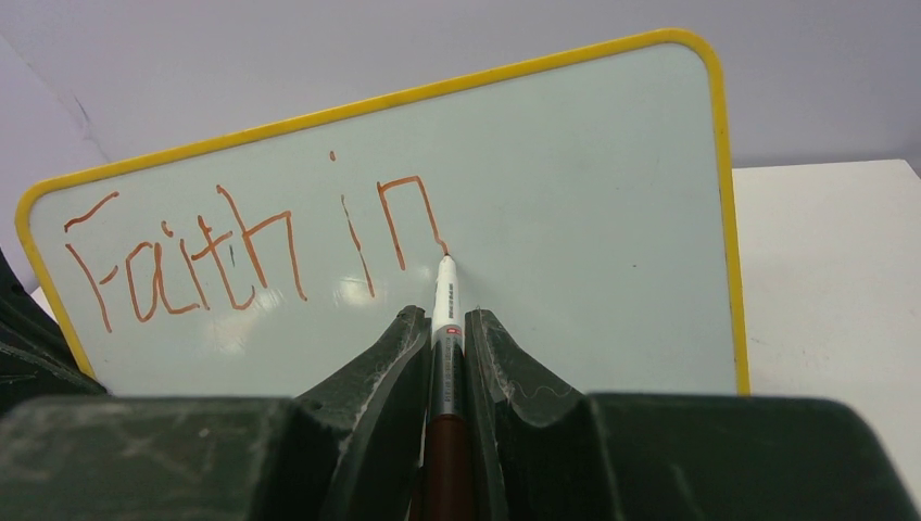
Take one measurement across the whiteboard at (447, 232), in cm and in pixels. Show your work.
Actual size ~ 34.9 cm
Edges: (35, 267), (732, 208)
Size in pixels = sqrt((732 - 35)**2 + (267 - 208)**2) = 699 px
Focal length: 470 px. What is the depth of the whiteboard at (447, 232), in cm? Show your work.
Depth = focal length * actual size / size in pixels = 470 * 34.9 / 699 = 23.5 cm
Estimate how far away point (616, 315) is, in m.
0.240
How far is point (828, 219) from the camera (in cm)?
45.1
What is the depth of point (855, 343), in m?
0.357
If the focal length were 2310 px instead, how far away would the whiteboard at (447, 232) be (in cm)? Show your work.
Depth = focal length * actual size / size in pixels = 2310 * 34.9 / 699 = 115.3 cm
